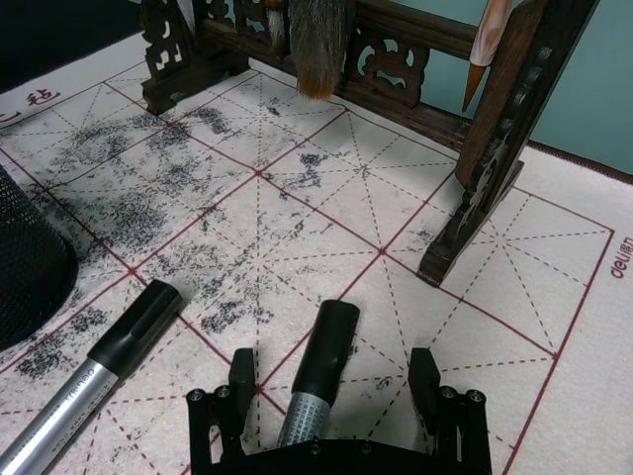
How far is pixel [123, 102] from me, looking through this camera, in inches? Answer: 12.7
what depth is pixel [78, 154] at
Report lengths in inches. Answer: 11.0
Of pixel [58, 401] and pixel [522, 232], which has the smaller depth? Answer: pixel [58, 401]
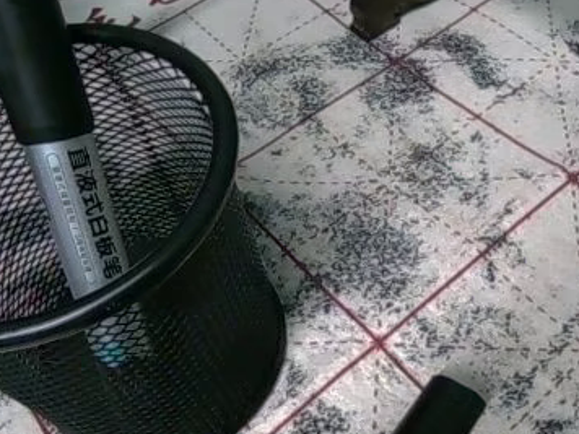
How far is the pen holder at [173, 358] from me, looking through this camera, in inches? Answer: 6.0
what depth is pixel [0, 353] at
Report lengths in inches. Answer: 5.1
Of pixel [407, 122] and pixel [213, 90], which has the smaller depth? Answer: pixel [213, 90]
